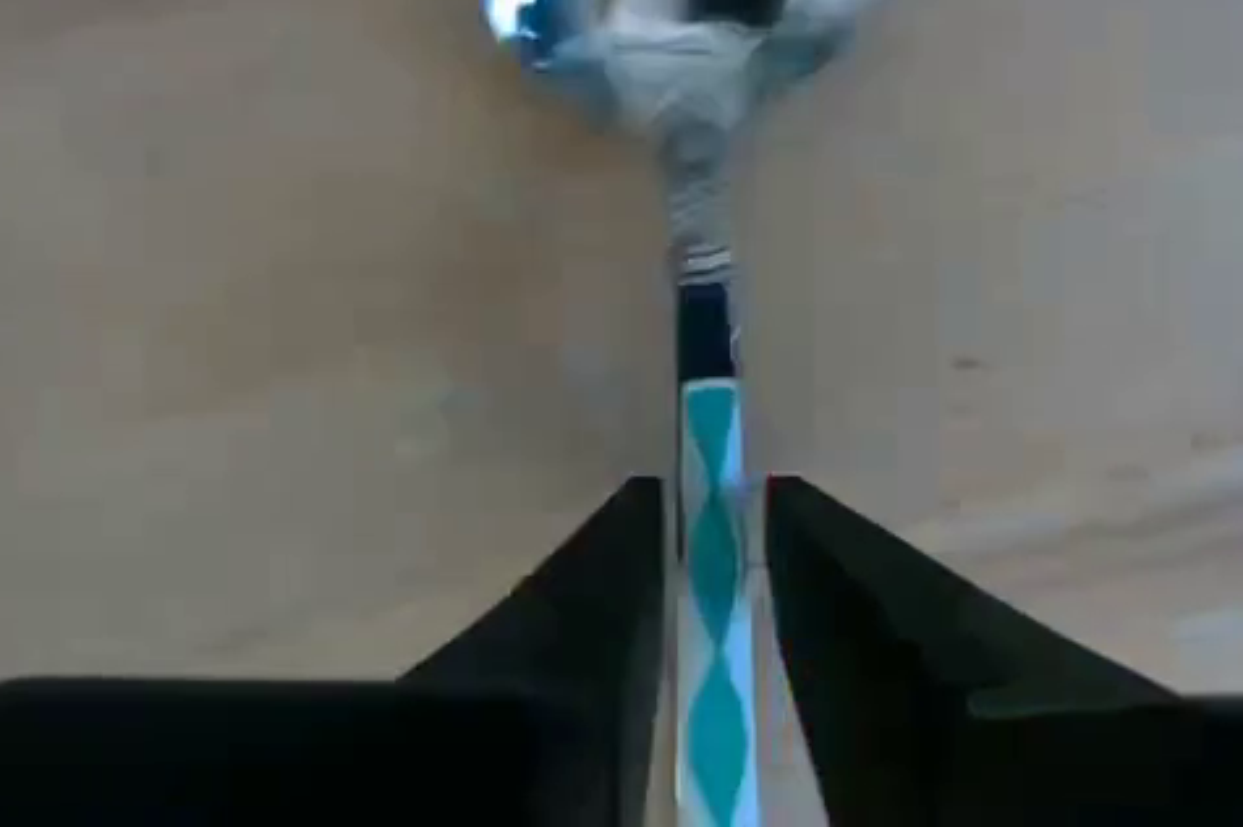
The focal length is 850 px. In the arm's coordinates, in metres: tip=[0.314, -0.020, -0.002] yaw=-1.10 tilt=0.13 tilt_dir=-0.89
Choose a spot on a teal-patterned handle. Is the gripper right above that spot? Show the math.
Teal-patterned handle: pixel (707, 543)
Spot straight below the gripper: (690, 512)
Gap right in the image: about 0.000 m
Gap up in the image: about 0.002 m
Image right, in the arm's axes = (cos(yaw), sin(yaw)) = (cos(-1.10), sin(-1.10)) = (0.454, -0.891)
Image up, in the arm's axes = (-sin(yaw), cos(yaw)) = (0.891, 0.454)
Move = gap right * image right + gap up * image up = 0.000 * (0.454, -0.891) + 0.002 * (0.891, 0.454) = (0.002, 0.001) m
New position = tip + move = (0.314, -0.020) + (0.002, 0.001) = (0.316, -0.019) m
Distance to move = sqrt(0.002^2 + 0.001^2) = 0.002 m
Lined up (within 0.02 m)? 0.002 < 0.02, so yes
